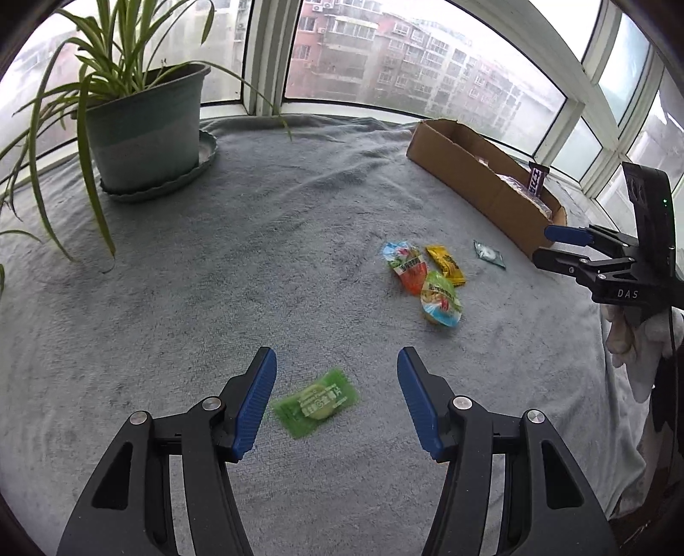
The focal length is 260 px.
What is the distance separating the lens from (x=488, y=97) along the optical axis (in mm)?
433

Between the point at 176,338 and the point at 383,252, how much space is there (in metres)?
0.163

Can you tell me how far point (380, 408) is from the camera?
5.90 inches

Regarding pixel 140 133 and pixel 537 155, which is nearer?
pixel 140 133

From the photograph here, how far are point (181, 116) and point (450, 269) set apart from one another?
28.3 centimetres

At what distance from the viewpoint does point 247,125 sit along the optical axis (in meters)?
0.312

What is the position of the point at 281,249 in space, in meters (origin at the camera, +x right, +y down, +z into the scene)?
(-0.044, -0.028, 0.204)

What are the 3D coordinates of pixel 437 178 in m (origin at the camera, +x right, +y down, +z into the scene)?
(0.145, -0.153, 0.339)

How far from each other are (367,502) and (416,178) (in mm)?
353

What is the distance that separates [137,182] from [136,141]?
0.153ft

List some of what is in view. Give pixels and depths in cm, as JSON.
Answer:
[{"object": "potted spider plant", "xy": [145, 128], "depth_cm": 14.6}, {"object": "green snack packet", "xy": [316, 402], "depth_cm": 14.1}]

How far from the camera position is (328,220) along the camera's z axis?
235 millimetres

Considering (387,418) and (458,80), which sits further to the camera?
(458,80)

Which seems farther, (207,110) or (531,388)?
(207,110)

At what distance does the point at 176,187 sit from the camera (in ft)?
0.701

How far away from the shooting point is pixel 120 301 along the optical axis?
0.146m

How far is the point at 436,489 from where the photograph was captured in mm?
121

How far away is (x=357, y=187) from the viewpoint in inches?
10.82
